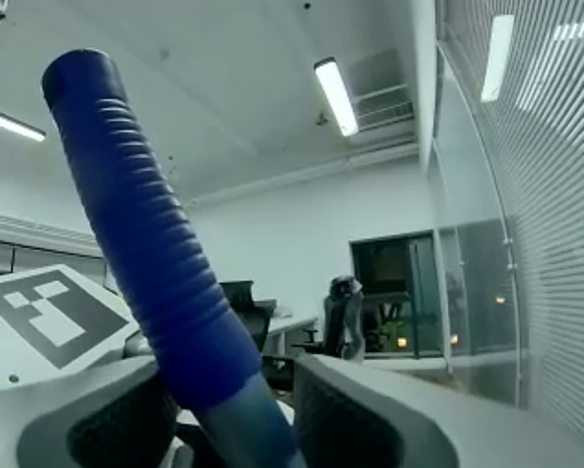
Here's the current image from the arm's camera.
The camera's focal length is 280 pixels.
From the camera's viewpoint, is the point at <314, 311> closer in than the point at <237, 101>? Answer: no
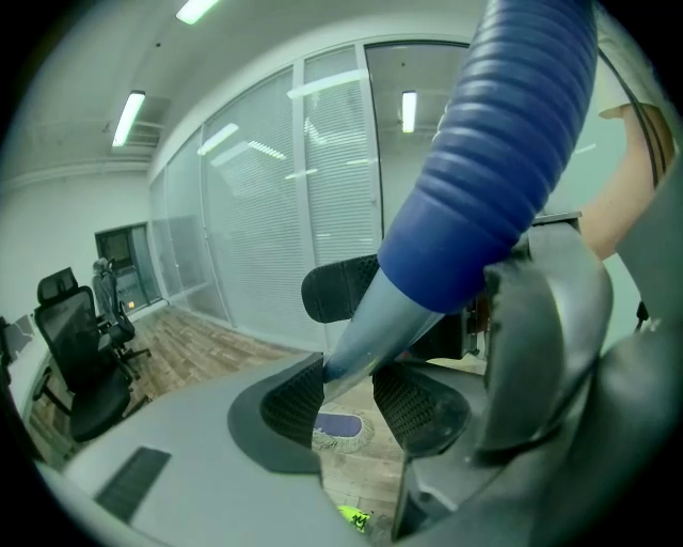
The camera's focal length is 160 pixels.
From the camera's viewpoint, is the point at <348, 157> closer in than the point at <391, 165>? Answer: yes
